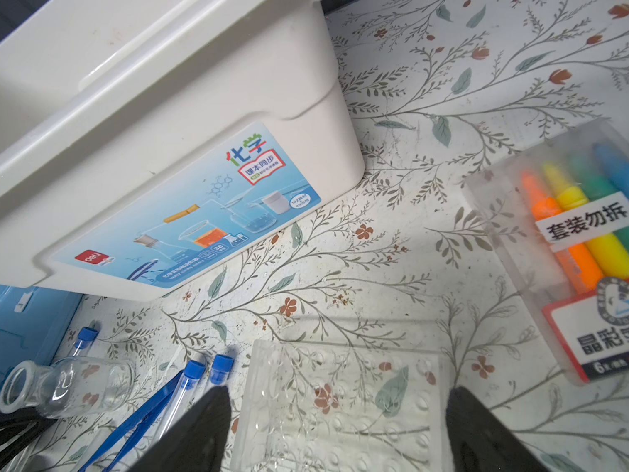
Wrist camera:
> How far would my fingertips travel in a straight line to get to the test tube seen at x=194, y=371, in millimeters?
Around 202 mm.
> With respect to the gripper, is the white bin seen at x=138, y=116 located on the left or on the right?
Left.
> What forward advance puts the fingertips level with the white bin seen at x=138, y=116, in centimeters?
Around 9.0 cm.
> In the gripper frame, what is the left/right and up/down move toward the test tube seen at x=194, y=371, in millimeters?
Left by 124 mm; down by 116 mm.
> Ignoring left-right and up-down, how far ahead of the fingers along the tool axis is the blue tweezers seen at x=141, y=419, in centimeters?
Around 9.7 cm.
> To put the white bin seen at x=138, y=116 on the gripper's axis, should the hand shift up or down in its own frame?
Up.
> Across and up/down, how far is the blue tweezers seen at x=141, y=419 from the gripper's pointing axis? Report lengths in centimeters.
Left by 17.4 cm; down by 15.8 cm.
